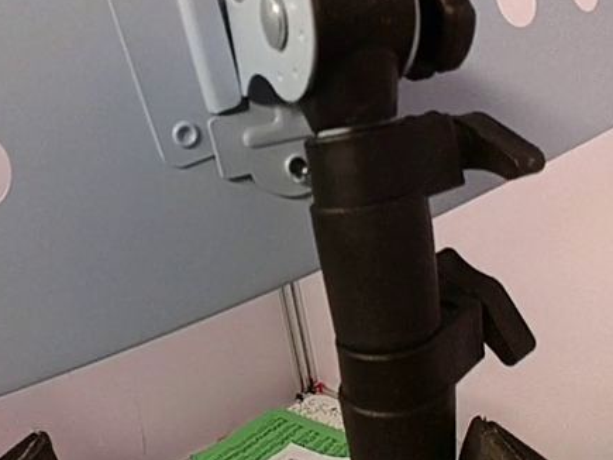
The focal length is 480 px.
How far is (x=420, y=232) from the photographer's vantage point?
3.14 inches

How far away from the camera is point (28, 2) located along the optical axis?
0.087 meters

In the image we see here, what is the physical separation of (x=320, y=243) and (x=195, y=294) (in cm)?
4.7

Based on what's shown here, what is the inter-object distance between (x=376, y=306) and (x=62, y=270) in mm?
73

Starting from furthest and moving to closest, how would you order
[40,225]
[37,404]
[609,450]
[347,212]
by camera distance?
[37,404] → [609,450] → [40,225] → [347,212]

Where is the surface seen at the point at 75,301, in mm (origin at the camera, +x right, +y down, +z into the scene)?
(-55, 18, 106)

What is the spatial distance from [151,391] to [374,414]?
2.572 feet

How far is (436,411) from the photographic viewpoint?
0.086 meters

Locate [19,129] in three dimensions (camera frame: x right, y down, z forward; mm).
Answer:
(-65, -23, 93)

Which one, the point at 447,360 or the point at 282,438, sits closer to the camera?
the point at 447,360

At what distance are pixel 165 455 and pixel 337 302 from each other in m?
0.854

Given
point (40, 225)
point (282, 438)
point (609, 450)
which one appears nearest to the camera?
point (40, 225)

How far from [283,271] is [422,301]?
5.0 cm

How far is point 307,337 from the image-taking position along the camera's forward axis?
0.950m

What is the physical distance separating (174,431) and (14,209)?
0.817 meters

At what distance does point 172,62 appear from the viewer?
10.2 cm

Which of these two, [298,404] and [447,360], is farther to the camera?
[298,404]

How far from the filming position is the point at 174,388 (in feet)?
2.630

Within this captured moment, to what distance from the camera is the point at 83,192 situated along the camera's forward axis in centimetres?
10.2

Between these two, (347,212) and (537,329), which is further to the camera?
(537,329)

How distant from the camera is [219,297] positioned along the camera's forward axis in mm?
120

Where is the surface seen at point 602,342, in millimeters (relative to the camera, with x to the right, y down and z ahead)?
(350, 132, 485)

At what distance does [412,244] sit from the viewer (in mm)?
79
